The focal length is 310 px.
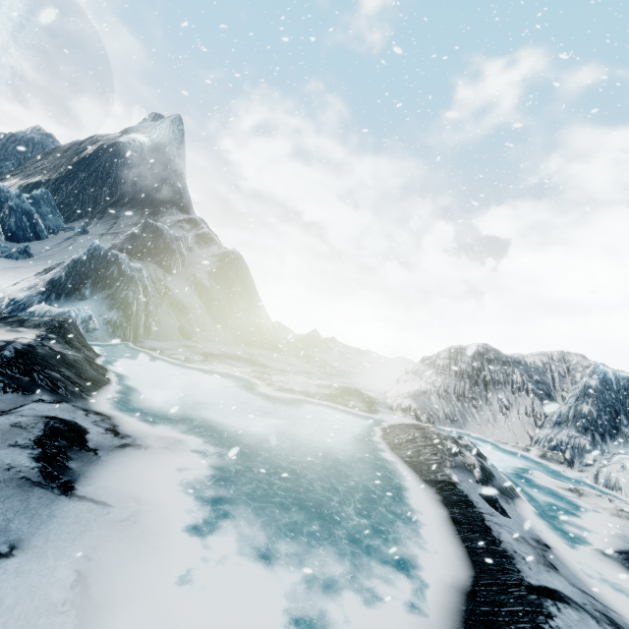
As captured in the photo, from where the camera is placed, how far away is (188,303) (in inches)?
1102

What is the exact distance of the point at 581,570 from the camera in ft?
19.3

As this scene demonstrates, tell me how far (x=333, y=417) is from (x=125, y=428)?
8.73 meters

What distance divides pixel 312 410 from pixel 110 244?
25.2 metres

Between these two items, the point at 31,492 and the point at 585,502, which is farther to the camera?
the point at 585,502

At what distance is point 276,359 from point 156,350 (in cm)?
1083

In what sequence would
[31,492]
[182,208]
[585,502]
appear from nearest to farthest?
1. [31,492]
2. [585,502]
3. [182,208]

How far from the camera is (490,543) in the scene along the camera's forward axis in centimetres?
556

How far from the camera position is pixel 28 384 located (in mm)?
7551

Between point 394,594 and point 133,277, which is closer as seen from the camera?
point 394,594

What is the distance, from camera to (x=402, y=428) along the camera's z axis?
11641mm

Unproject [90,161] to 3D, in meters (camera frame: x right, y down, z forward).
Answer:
(-28.42, -19.42, 39.97)

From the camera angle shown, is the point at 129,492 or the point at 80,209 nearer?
the point at 129,492

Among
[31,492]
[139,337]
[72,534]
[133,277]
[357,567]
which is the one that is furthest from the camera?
[133,277]

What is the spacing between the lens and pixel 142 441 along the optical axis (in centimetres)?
676

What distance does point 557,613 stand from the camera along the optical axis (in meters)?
3.93

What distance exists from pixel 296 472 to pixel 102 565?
4.65m

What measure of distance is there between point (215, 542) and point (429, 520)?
4341 millimetres

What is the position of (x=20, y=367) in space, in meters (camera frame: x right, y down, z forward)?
(-7.33, 1.31, 7.84)

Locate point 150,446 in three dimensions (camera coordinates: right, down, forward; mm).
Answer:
(-3473, 2806, 6676)

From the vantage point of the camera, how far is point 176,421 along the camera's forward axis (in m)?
8.98

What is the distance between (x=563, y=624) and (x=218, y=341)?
86.3 feet

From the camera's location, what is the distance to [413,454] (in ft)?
31.7
